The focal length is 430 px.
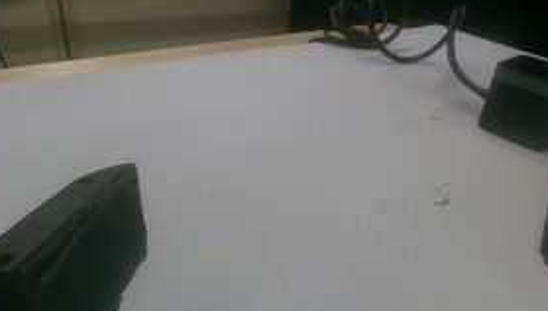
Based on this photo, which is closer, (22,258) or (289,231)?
(22,258)

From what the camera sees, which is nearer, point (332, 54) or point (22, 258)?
point (22, 258)

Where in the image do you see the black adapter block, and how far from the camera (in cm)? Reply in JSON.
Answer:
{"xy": [531, 99], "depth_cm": 31.6}

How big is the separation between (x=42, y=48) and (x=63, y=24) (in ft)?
0.320

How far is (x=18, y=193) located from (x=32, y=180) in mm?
13

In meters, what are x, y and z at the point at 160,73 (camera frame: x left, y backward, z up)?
(0.106, -0.406, 0.077)

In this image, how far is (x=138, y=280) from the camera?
0.197 meters

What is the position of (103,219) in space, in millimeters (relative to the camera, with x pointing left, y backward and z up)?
(28, -73, -11)

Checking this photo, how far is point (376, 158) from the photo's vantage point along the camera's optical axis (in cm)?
30.4

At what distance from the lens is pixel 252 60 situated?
0.460 meters

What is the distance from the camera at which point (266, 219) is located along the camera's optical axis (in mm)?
238

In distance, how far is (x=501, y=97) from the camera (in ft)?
1.086

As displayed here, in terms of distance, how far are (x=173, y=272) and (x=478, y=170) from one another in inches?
8.74

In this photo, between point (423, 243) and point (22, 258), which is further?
point (423, 243)

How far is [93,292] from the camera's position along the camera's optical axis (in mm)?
69

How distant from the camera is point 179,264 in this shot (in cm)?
20.6

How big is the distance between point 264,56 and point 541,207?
0.311m

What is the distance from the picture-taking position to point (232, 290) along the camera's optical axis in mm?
195
